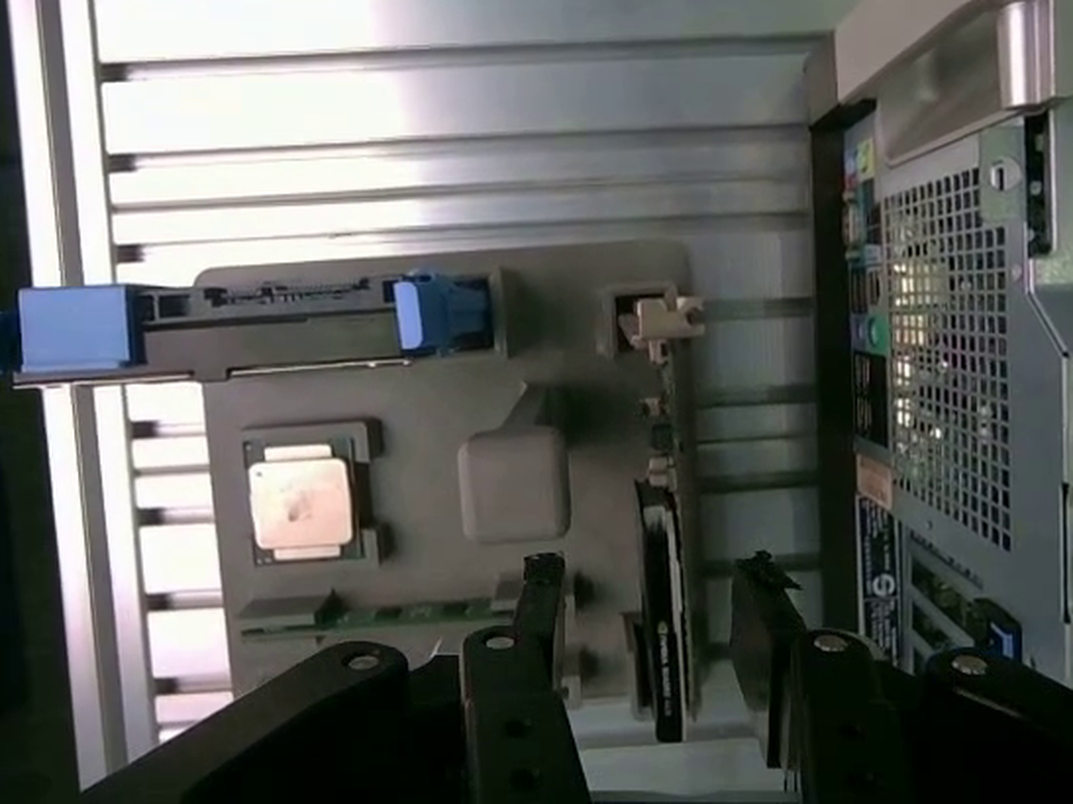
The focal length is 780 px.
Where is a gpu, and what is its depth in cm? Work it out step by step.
Location: (669, 579)
Edge pixels: (660, 486), (667, 741)
Apparent span = √((667 - 660)² + (741 - 486)²) = 255 px
Actual span ≈ 9.5 cm
Depth = focal length · actual span / apparent span = 780 · 9.5 / 255 = 29.1 cm
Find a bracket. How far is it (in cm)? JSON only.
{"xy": [660, 318], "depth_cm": 22.5}
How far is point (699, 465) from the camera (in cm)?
35.8
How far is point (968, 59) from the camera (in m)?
0.221
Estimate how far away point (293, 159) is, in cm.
34.5
